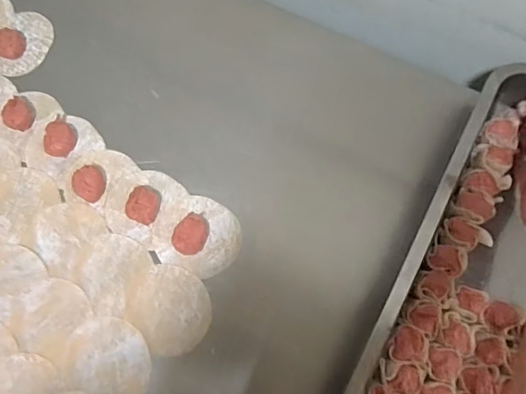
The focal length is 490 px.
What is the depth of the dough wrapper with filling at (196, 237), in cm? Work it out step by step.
Edges: (158, 218), (237, 254)
True span ~ 8.7 cm
Span in pixels = sqrt((237 - 158)**2 + (254 - 218)**2) = 87 px
Distance from the camera = focal length * true span / span in pixels = 490 * 8.7 / 87 = 49.0 cm
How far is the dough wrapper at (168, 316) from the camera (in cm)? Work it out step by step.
Edges: (168, 264), (168, 357)
True span ~ 9.0 cm
Span in pixels = 357 - 264 = 93 px
Distance from the camera = focal length * true span / span in pixels = 490 * 9.0 / 93 = 47.4 cm
